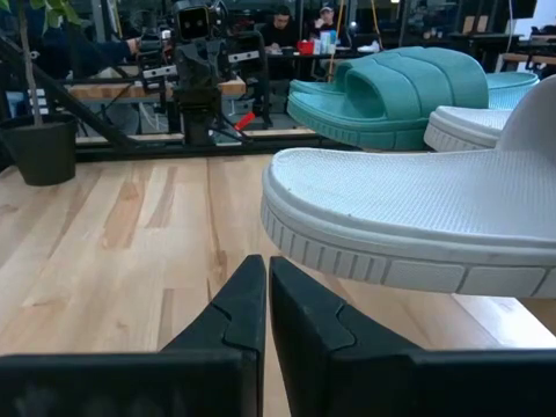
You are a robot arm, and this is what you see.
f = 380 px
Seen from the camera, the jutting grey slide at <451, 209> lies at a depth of 5.8 inches.
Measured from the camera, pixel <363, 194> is 6.0 inches away.
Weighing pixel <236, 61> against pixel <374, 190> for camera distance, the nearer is pixel <374, 190>.
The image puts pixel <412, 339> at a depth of 12.6 inches.
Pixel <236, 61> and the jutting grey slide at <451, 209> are 18.9 inches apart.
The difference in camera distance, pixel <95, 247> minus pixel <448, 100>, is 5.2 inches.
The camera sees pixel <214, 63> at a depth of 21.0 inches.
